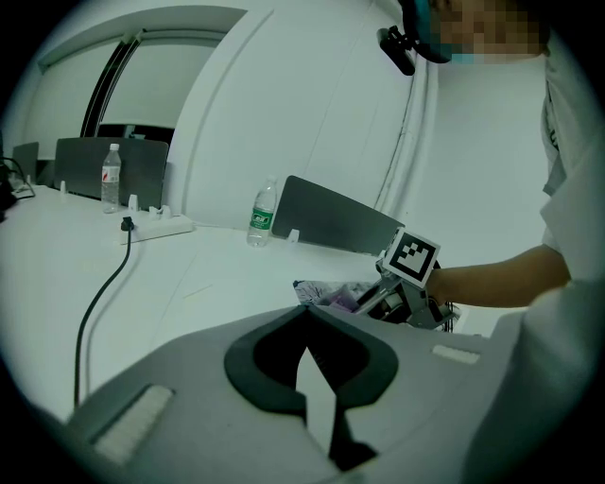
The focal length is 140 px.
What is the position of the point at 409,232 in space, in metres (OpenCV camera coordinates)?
(0.148, -0.008, 0.174)

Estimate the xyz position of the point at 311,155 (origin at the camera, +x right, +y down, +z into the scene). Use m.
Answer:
(0.031, -0.374, 0.591)

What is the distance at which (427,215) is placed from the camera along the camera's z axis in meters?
0.849

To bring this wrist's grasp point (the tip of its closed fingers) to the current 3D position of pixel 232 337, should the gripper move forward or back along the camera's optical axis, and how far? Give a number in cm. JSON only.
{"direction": "back", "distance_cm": 5.2}

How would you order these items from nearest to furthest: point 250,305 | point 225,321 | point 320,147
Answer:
point 225,321 → point 250,305 → point 320,147

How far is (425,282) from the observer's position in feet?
0.487

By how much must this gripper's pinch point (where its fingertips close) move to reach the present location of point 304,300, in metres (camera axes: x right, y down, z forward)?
(-0.008, 0.080, 0.181)

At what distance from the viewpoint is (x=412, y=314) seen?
16.0 centimetres

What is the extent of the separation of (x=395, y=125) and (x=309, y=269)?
1004mm

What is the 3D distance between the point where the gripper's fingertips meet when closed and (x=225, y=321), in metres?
0.162

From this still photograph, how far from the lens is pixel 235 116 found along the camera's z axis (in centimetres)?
42.1

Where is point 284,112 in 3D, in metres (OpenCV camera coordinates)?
(-0.085, -0.519, 0.475)

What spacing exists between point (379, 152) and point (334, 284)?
784mm

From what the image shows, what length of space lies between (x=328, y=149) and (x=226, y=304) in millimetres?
704

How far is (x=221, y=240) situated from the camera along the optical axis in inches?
15.91

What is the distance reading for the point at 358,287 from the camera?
1.357 feet

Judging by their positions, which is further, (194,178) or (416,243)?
(194,178)

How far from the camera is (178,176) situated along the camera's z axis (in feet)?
1.343

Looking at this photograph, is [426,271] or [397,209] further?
[397,209]

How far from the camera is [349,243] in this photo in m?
0.708

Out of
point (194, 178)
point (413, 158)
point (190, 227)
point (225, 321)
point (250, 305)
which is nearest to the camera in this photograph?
point (225, 321)

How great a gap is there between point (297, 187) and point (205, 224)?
0.367 m

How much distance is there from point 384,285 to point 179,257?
0.411m

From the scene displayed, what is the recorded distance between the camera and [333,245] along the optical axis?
0.679 m

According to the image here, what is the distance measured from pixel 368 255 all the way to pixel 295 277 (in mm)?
597

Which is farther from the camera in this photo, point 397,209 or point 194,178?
point 397,209

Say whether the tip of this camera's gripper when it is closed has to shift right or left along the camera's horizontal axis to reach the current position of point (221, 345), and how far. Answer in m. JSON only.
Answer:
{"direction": "left", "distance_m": 0.046}
